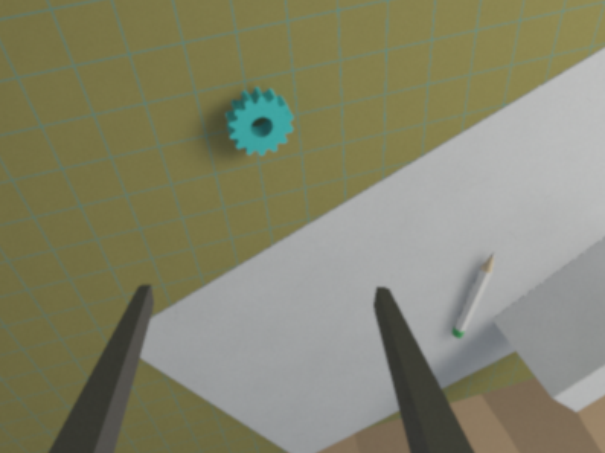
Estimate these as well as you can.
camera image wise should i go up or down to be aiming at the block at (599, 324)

down

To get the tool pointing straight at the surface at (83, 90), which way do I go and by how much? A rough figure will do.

left 9 cm, up 2 cm

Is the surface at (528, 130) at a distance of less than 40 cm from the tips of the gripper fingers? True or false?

true

